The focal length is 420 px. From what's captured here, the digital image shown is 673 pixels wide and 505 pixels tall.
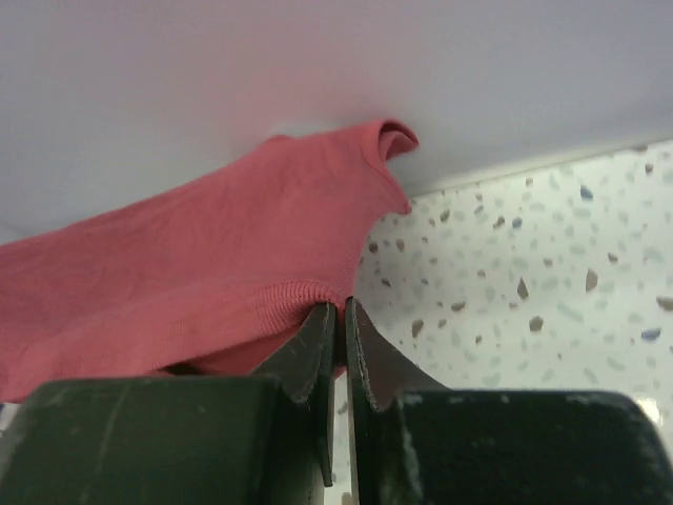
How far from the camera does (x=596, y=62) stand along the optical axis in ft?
1.454

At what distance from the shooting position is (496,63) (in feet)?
1.459

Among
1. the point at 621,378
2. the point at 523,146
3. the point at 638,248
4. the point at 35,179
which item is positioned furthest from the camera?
the point at 35,179

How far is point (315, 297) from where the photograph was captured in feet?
0.461

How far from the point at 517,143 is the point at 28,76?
600 millimetres

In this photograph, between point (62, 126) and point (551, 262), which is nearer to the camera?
point (551, 262)

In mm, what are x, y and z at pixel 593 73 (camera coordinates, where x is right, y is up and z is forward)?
(277, 207, 456)

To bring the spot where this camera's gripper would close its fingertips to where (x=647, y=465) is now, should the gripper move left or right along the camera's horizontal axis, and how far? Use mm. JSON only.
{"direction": "right", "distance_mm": 23}

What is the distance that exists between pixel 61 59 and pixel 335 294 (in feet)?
1.584

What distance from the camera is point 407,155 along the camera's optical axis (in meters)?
0.577

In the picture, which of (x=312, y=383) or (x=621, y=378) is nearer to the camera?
(x=312, y=383)

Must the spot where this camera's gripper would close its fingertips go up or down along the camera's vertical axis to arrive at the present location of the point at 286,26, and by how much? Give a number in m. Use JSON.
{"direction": "up", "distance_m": 0.249}

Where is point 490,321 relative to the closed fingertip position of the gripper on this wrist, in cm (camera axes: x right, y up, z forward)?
(17.7, -5.7, 34.8)

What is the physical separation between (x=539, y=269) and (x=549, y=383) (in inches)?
5.28

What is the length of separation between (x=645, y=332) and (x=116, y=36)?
2.062 feet

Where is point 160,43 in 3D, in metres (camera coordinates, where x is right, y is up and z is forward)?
(-0.191, 0.223, 0.424)

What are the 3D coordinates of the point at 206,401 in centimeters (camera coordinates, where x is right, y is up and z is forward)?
(-1.1, -1.1, 3.2)

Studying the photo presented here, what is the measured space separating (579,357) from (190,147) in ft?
1.794

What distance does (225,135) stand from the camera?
0.543m

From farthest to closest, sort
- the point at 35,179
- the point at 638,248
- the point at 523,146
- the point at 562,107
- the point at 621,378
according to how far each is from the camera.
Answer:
the point at 35,179, the point at 523,146, the point at 562,107, the point at 638,248, the point at 621,378

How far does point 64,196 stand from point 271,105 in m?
0.422

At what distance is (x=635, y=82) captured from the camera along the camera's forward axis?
46.6cm

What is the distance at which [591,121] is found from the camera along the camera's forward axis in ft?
1.708

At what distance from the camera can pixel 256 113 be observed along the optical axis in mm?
509

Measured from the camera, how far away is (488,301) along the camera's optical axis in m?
0.508

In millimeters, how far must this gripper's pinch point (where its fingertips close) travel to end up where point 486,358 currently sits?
386
